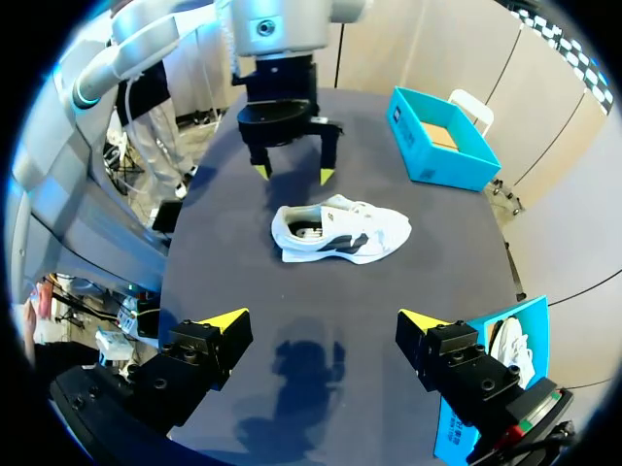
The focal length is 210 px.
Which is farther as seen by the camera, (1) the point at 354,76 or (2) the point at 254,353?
(1) the point at 354,76

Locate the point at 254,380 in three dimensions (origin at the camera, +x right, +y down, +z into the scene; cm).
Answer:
(-13.7, 27.5, 31.2)

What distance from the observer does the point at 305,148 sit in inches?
22.36

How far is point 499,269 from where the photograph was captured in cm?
44.4

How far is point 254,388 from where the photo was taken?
0.304 m

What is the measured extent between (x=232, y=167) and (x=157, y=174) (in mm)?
1180

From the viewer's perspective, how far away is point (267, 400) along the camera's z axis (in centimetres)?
29.6

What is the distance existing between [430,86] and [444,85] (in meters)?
0.154

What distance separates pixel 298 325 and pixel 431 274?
1.035 ft

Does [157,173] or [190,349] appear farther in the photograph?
[157,173]

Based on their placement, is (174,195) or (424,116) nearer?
(424,116)

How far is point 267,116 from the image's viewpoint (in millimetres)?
155

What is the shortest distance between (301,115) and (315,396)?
441mm

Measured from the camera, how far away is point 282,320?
1.212 ft

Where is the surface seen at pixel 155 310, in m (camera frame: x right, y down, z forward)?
(-0.745, 0.315, 0.634)

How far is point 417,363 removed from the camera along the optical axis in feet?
0.260

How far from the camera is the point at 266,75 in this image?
14.9cm

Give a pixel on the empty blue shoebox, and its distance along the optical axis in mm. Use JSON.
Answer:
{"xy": [442, 168], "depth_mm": 480}
